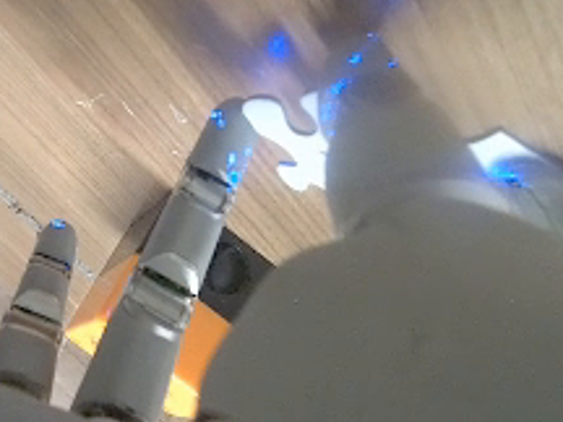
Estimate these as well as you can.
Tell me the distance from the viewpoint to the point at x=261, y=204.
Maybe 0.232 m.
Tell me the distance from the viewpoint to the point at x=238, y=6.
Maybe 0.160 m.
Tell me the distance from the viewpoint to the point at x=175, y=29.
Maybe 0.176 m.
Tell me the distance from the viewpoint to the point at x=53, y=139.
Maybe 0.265 m.
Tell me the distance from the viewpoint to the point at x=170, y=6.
Maybe 0.169 m.
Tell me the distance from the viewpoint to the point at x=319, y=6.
Maybe 0.152 m.
